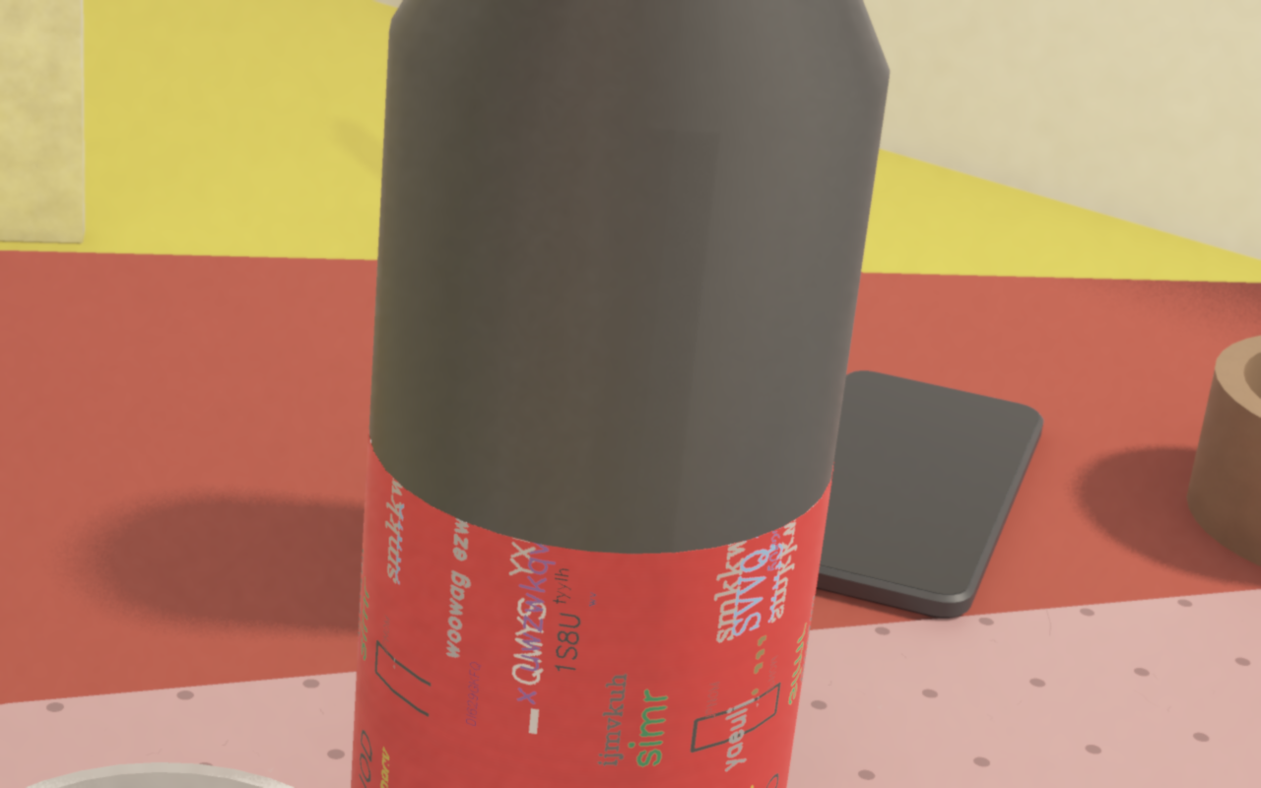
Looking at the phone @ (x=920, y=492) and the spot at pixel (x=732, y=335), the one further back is the phone @ (x=920, y=492).
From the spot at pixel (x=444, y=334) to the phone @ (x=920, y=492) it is 38 cm.
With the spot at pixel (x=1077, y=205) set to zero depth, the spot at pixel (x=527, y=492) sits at -338 cm.
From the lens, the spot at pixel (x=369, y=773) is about 45 cm away.
